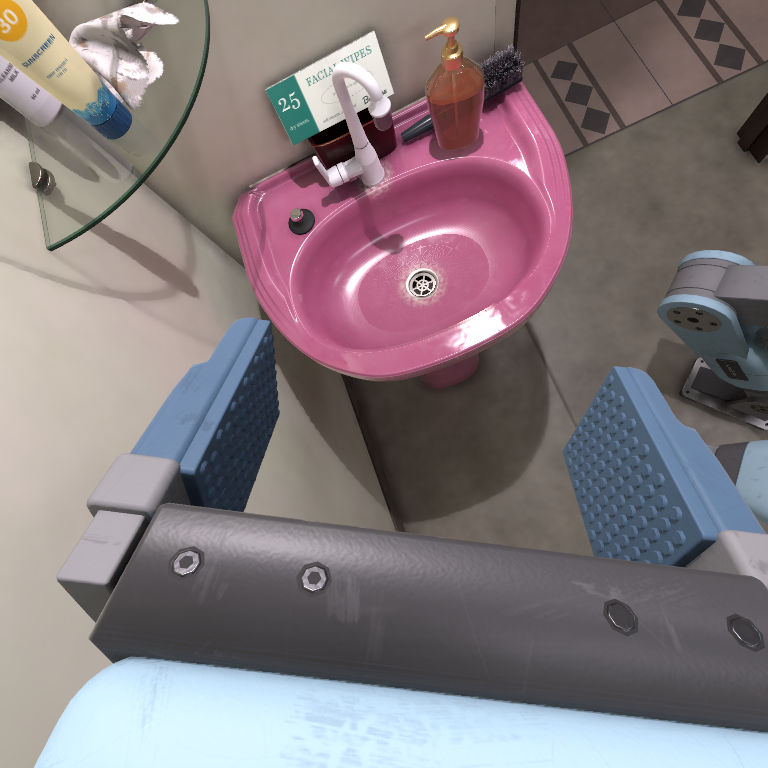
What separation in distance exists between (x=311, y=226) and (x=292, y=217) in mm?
31

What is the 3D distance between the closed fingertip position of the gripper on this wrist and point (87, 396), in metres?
0.374

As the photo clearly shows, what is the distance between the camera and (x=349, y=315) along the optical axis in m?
0.740

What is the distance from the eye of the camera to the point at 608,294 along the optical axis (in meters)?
1.316

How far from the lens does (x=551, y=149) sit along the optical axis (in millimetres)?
602

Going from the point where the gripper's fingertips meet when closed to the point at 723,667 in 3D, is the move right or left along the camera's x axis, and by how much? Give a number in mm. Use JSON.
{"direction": "right", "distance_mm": 30}

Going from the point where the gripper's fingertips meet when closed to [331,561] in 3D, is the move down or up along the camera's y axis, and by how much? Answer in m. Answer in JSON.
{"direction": "down", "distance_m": 0.023}

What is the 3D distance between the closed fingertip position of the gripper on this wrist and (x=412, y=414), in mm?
1255

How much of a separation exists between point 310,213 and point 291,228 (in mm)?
38

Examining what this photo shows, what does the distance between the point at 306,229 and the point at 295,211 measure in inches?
1.19

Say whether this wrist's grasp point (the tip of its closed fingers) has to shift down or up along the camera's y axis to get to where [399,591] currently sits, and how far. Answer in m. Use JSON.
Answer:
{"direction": "down", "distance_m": 0.026}

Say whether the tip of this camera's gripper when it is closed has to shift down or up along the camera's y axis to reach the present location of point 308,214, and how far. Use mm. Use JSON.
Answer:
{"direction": "up", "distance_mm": 268}

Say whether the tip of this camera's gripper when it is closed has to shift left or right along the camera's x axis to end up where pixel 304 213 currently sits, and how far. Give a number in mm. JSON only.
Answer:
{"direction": "left", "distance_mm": 139}

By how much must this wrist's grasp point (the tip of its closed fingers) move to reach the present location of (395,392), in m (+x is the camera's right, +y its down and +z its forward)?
(0.023, 0.025, 1.275)

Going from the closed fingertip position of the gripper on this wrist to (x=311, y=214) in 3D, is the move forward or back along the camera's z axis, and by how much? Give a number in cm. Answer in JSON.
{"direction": "forward", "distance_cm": 54.0}

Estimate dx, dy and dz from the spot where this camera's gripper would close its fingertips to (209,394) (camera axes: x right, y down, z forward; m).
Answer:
(-0.052, 0.000, -0.038)

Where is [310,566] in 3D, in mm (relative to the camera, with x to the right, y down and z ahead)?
(-10, 26, 60)

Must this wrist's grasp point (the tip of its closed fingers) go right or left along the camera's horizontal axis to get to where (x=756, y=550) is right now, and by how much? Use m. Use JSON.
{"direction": "right", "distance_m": 0.052}

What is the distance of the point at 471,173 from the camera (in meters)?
0.656

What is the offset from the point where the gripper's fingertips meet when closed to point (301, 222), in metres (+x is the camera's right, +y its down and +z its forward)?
(-0.144, -0.255, 0.537)
